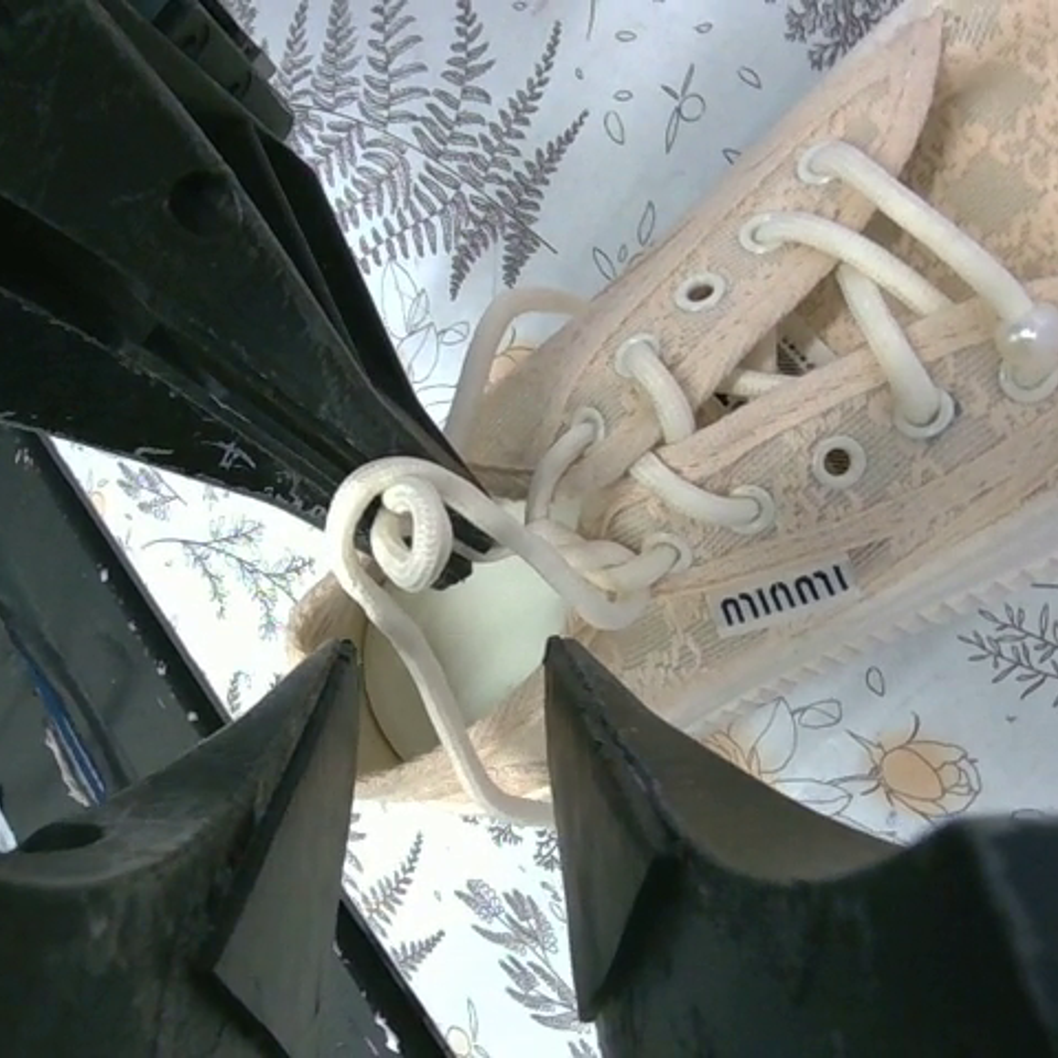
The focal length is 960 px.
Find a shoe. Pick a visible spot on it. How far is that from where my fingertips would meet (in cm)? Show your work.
Where the fingertips would meet: at (449, 657), depth ≈ 14.9 cm
Shoe: at (992, 314), depth ≈ 14.7 cm
Ahead = object depth - fingertip depth = 14.7 - 14.9 = -0.2 cm
Right of the fingertips ≈ 8.5 cm
Down from the fingertips ≈ -5.3 cm
Total distance = sqrt(ahead^2 + right^2 + down^2) = sqrt((-0.2)^2 + 8.5^2 + (-5.3)^2) = 10.0 cm
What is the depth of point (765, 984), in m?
0.052
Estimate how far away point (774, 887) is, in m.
0.043
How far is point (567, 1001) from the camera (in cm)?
25.0
